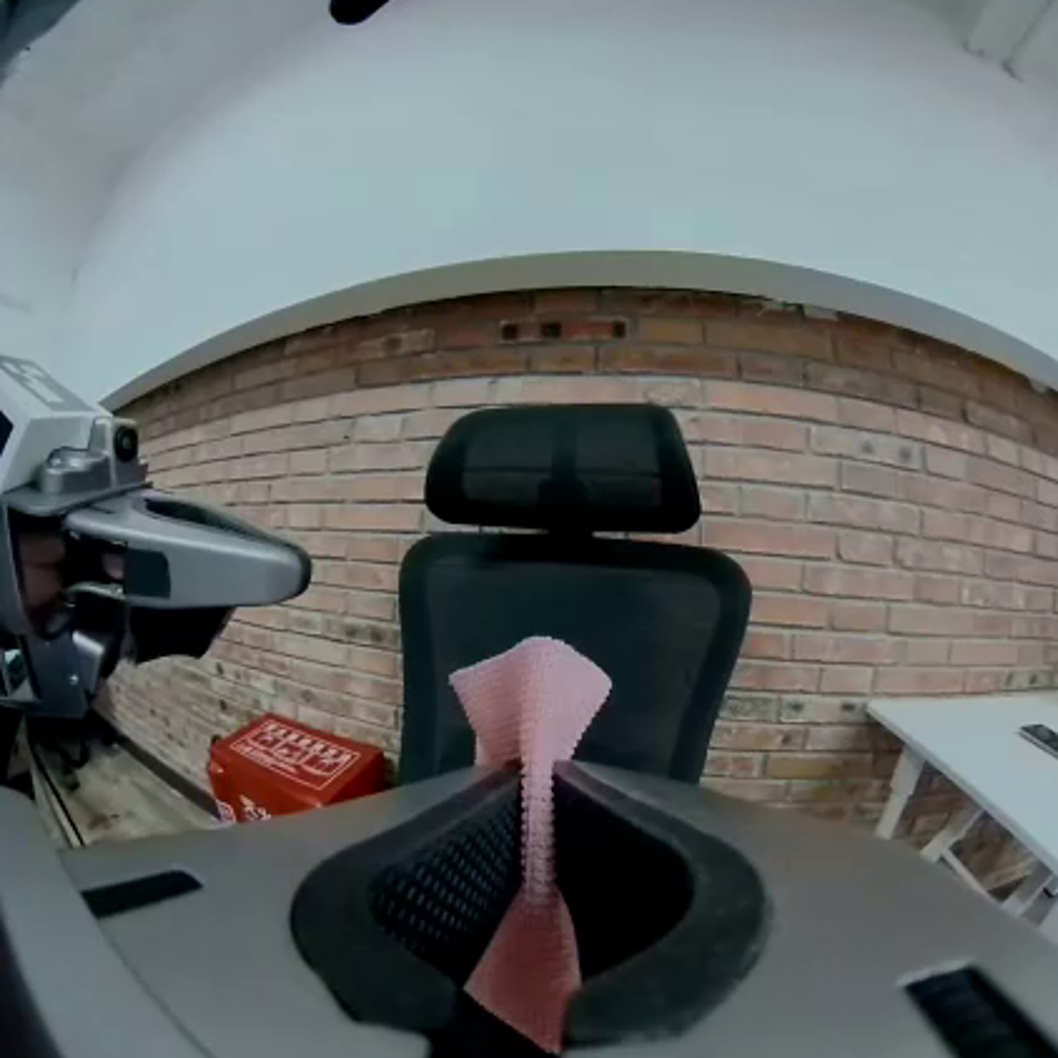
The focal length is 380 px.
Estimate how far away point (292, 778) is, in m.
0.621
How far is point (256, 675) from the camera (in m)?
0.857
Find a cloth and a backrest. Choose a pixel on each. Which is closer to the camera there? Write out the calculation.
Cloth: at (540, 705), depth ≈ 10.2 cm
Backrest: at (658, 610), depth ≈ 52.0 cm
Comparison: 10.2 < 52.0
Closer: cloth
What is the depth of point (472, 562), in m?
0.597
